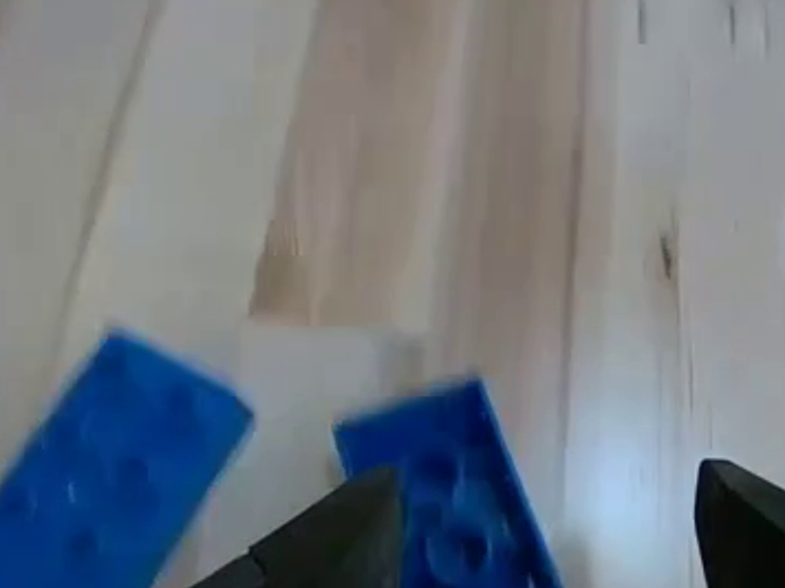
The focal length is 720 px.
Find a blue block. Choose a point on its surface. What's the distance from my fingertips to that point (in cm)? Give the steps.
Where the fingertips would meet: at (543, 496), depth ≈ 10.9 cm
Blue block: at (56, 558), depth ≈ 13.4 cm
Forward = object depth − fingertip depth = 13.4 − 10.9 = 2.5 cm
Right of the fingertips ≈ -8.9 cm
Down from the fingertips ≈ 1.6 cm
Straight-line distance = √(forward² + right² + down²) = √(2.5² + (-8.9)² + 1.6²) = 9.4 cm
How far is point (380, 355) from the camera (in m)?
0.171
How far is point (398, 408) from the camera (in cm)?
14.5
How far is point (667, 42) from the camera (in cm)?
20.5
